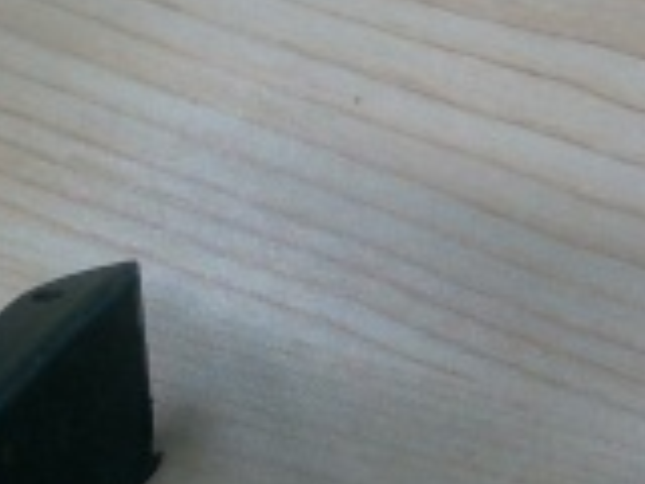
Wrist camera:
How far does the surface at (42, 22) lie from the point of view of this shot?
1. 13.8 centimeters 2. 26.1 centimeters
1. 13.8 centimeters
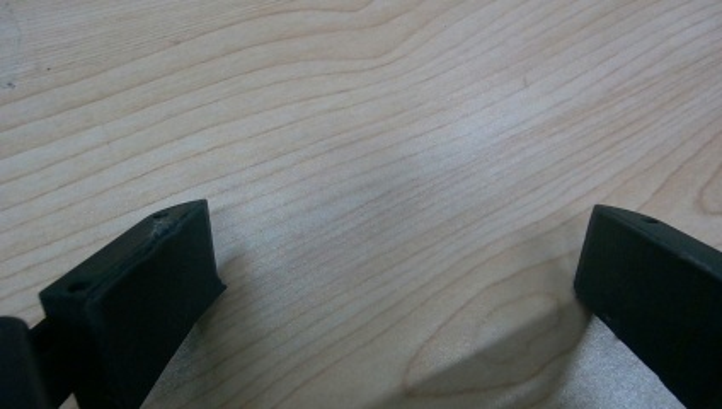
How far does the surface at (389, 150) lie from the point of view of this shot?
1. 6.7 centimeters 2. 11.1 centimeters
2. 11.1 centimeters
